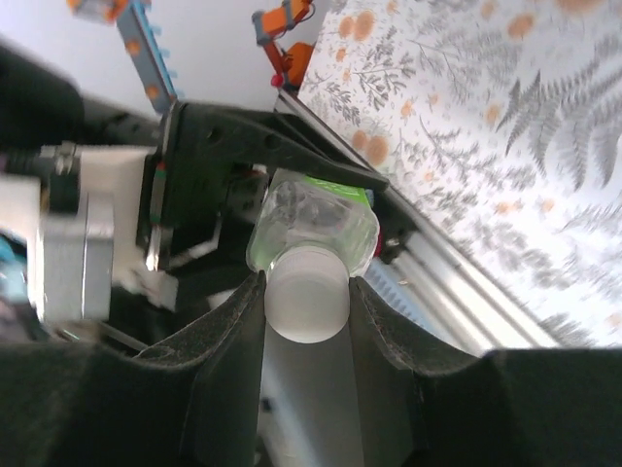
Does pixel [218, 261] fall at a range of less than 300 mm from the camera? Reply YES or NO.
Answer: YES
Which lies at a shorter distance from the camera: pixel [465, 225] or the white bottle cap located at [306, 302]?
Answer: The white bottle cap located at [306, 302] is the nearer one.
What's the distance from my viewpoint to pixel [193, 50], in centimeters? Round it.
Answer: Around 61 cm.
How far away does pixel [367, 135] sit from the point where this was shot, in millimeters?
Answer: Roughly 535 mm.
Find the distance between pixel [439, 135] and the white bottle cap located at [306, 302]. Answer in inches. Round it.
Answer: That's roughly 14 in.
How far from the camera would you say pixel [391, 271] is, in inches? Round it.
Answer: Maybe 20 in.
